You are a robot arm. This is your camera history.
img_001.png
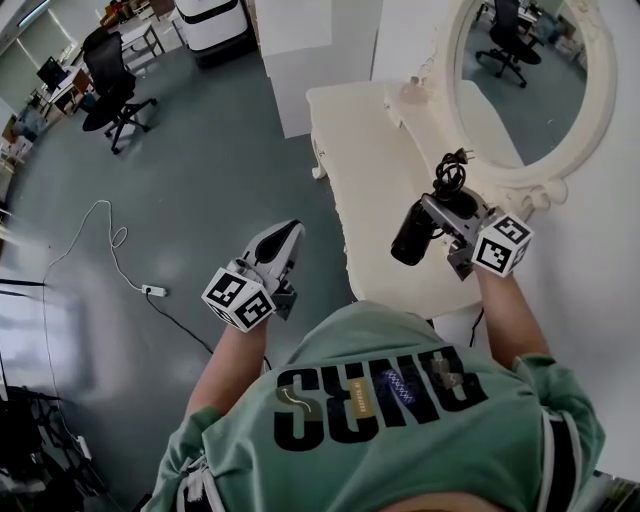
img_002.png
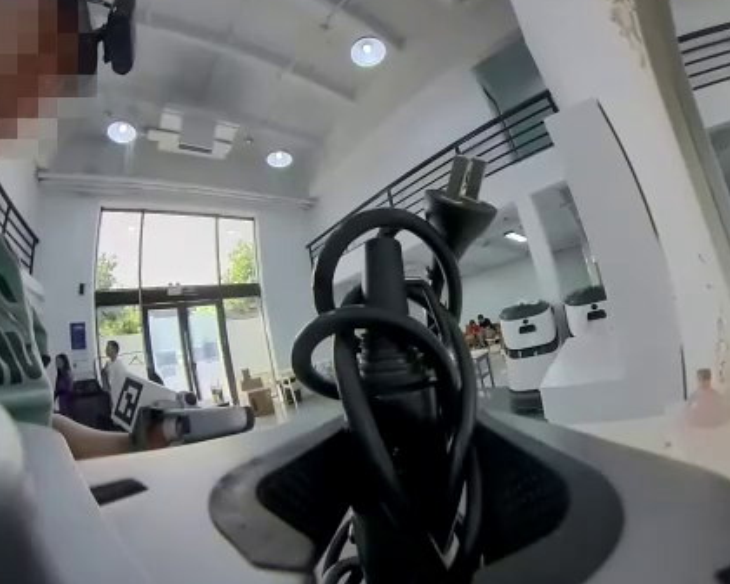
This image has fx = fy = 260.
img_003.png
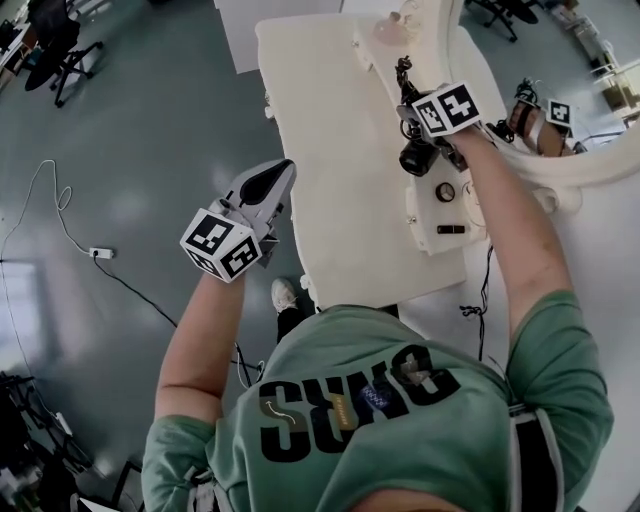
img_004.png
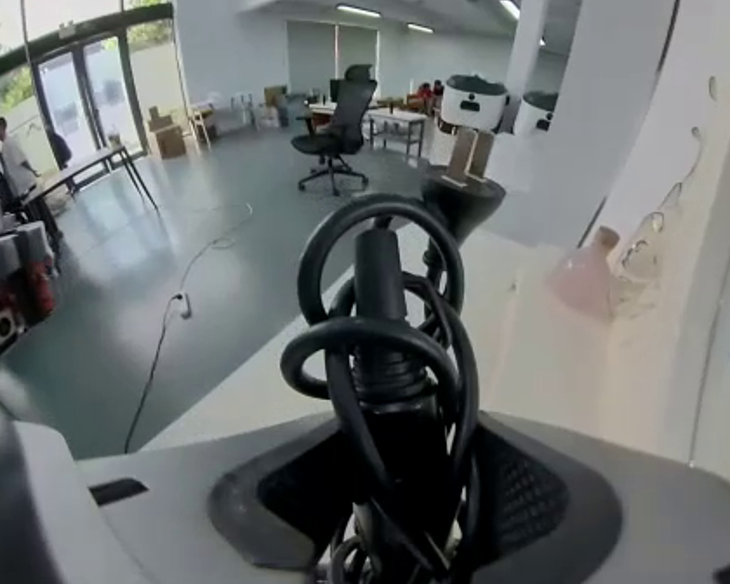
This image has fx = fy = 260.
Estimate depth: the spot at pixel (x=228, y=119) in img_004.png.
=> 4.75 meters
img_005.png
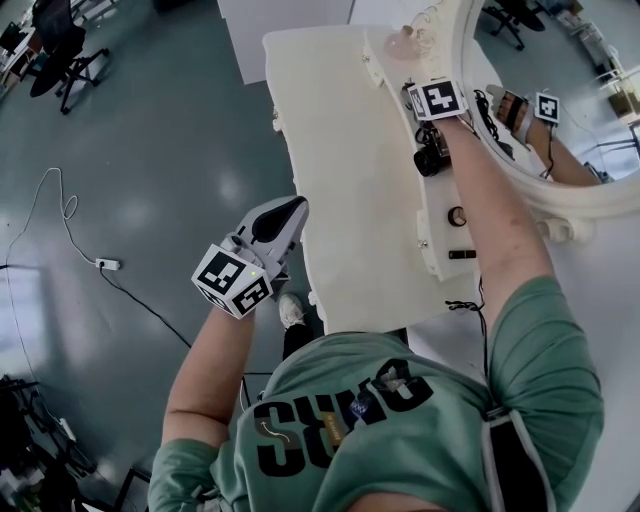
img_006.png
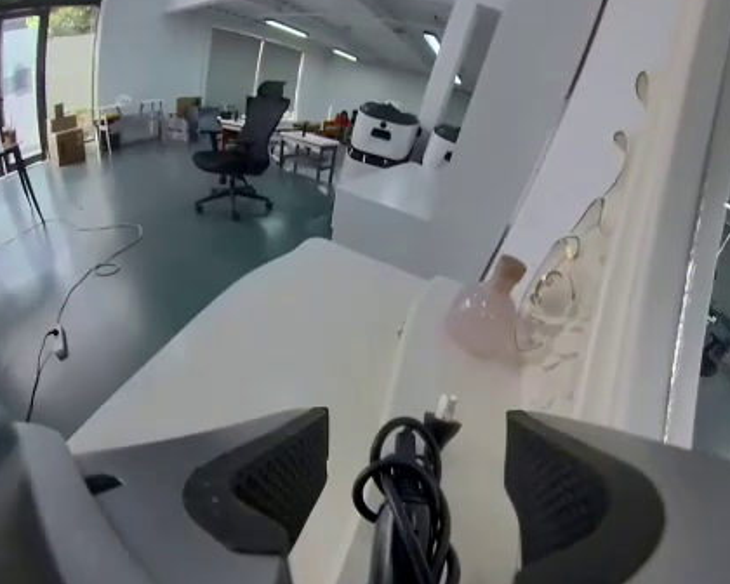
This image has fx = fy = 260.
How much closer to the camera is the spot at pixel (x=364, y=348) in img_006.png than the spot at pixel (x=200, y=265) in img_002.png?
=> 5.34 meters
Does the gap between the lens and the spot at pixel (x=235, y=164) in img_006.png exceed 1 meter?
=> yes
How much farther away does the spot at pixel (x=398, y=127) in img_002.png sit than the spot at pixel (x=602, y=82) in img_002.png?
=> 3.99 meters
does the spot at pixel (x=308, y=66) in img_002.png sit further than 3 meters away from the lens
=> yes
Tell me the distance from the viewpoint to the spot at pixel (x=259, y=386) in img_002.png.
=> 5.63 meters
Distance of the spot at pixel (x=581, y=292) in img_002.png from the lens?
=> 1.86 meters
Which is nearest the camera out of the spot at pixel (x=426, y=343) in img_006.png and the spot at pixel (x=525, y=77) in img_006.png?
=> the spot at pixel (x=426, y=343) in img_006.png
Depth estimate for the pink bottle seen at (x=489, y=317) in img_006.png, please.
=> 0.26 meters
